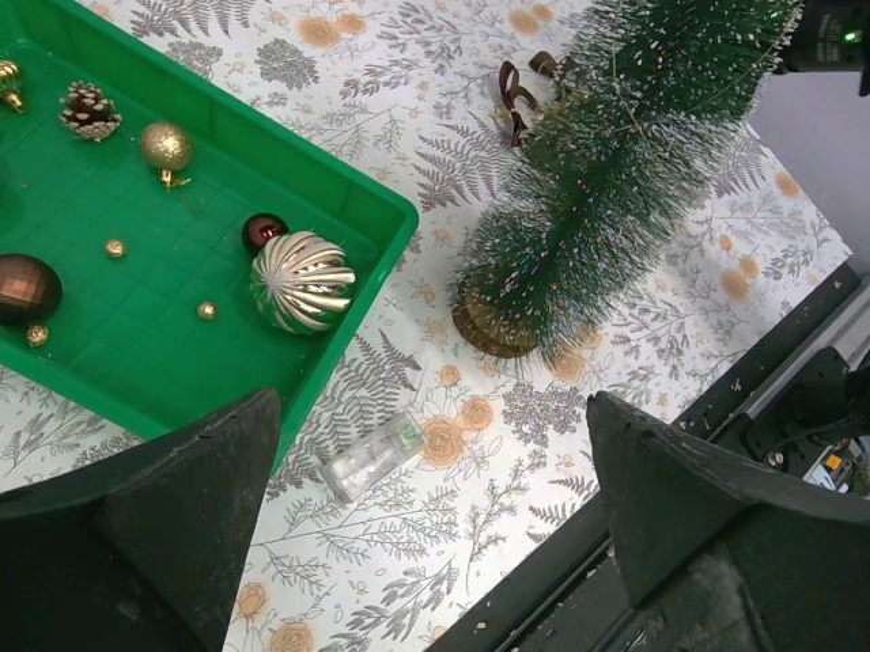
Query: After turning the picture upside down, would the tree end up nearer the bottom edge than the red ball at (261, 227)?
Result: Yes.
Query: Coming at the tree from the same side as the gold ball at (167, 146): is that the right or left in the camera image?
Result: Left.
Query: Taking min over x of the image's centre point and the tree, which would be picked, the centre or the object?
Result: The centre.
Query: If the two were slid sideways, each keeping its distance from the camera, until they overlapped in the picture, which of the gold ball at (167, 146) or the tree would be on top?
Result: The tree.
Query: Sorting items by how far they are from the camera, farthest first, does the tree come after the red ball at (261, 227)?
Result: Yes.
